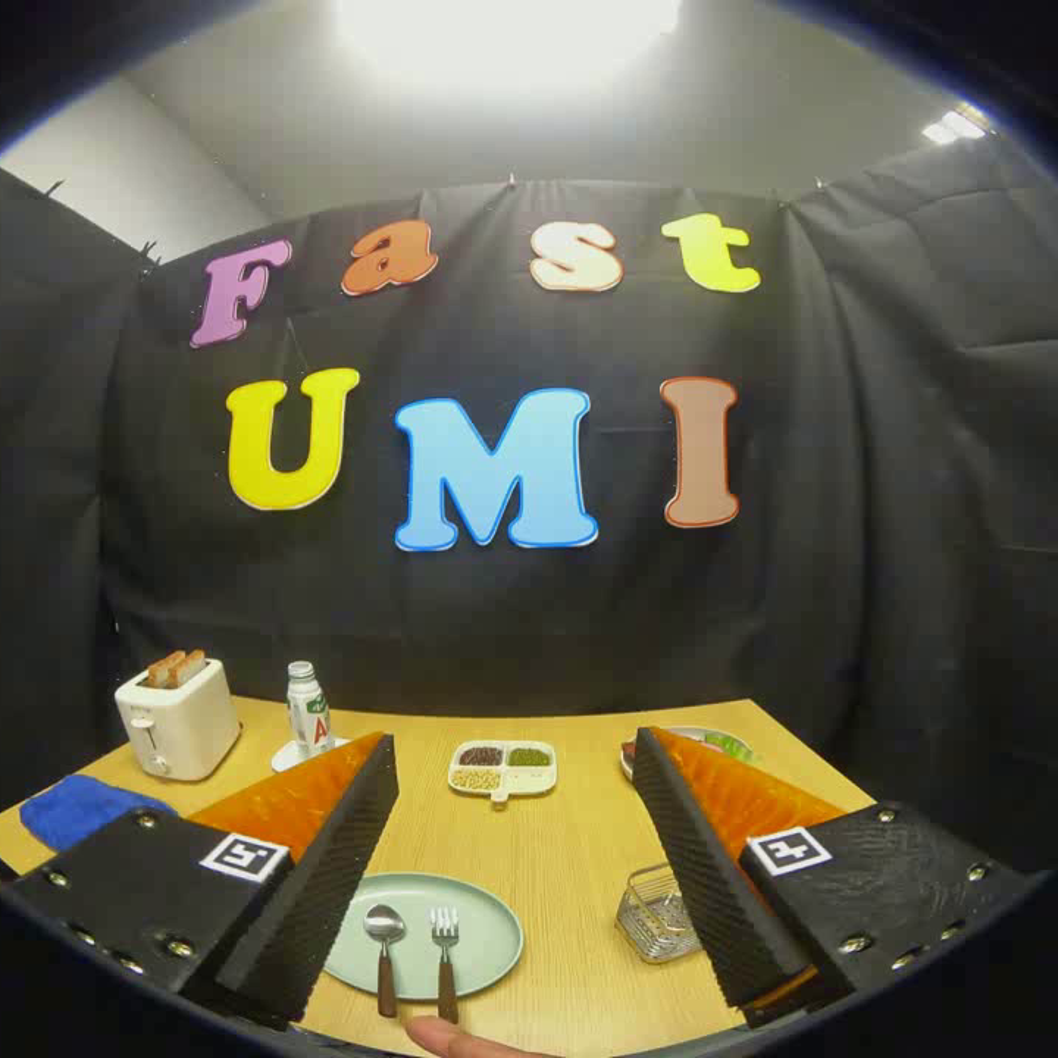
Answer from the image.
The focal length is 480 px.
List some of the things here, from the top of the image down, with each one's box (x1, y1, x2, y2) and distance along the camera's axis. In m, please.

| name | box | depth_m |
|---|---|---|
| yellow letter | [661, 213, 760, 292] | 0.800 |
| brown letter | [341, 219, 439, 297] | 0.868 |
| yellow letter | [529, 222, 625, 291] | 0.836 |
| yellow letter | [226, 367, 360, 510] | 0.898 |
| brown letter | [660, 376, 739, 529] | 0.818 |
| blue letter | [394, 388, 598, 551] | 0.842 |
| white toaster | [115, 658, 240, 780] | 0.525 |
| white bottle | [287, 661, 335, 758] | 0.617 |
| white divided tray | [447, 739, 558, 805] | 0.607 |

